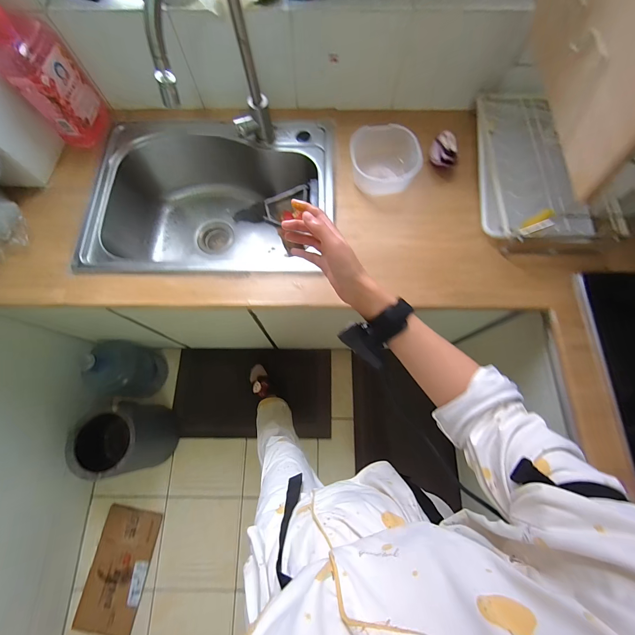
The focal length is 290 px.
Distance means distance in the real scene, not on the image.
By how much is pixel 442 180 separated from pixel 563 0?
1.014ft

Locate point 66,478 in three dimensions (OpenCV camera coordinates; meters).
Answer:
(-0.890, 0.571, 1.044)

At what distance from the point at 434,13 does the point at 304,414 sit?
1269 mm

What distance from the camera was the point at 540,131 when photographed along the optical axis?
66.4 cm

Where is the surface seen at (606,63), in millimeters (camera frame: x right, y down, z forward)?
(373, -328, 380)

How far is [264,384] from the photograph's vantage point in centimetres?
114.5

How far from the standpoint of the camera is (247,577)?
44.1cm

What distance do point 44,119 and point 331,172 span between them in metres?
0.664

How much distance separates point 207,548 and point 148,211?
1.217 m

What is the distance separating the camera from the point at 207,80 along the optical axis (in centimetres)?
72.9

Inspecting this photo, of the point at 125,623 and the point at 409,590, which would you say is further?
the point at 125,623

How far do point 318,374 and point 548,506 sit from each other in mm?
1097

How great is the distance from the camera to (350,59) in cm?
69.5

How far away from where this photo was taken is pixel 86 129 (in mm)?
706

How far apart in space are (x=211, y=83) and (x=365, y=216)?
1.696ft

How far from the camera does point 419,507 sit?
42.7cm

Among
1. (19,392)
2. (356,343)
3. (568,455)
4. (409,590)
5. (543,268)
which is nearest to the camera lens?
(409,590)

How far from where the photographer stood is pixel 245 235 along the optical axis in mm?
901

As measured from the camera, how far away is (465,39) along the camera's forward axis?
0.635m

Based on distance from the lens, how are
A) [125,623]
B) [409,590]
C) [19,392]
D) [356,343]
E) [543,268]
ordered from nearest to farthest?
[409,590]
[356,343]
[543,268]
[19,392]
[125,623]

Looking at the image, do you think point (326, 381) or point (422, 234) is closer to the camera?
point (422, 234)

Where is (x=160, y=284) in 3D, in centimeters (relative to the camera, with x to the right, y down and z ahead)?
(-33.4, -6.9, 62.6)

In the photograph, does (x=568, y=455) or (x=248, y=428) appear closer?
(x=568, y=455)
